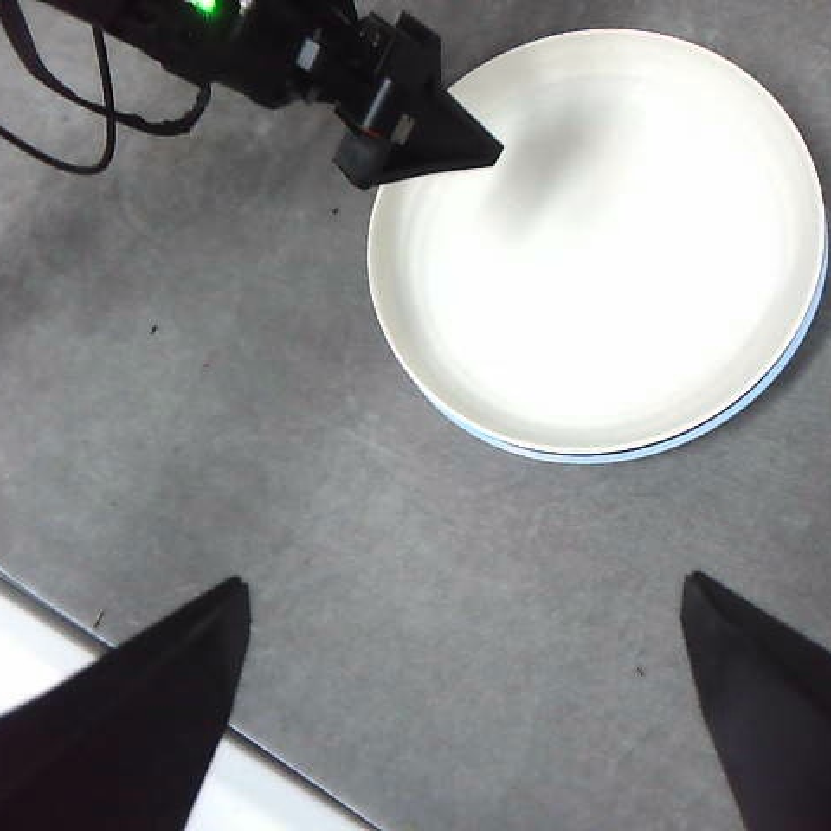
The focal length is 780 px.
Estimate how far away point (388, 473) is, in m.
0.38
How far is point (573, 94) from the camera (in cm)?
40.5
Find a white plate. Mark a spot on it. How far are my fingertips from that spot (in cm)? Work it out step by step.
Where the fingertips would meet: at (471, 600), depth: about 12.3 cm
White plate: at (587, 298), depth: about 37.6 cm
Ahead = object depth - fingertip depth = 37.6 - 12.3 = 25.3 cm
Right of the fingertips: about 5.8 cm
Down from the fingertips: about -8.5 cm
Straight-line distance = sqrt(ahead^2 + right^2 + down^2) = sqrt(25.3^2 + 5.8^2 + (-8.5)^2) = 27.3 cm
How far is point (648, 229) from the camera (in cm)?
37.8
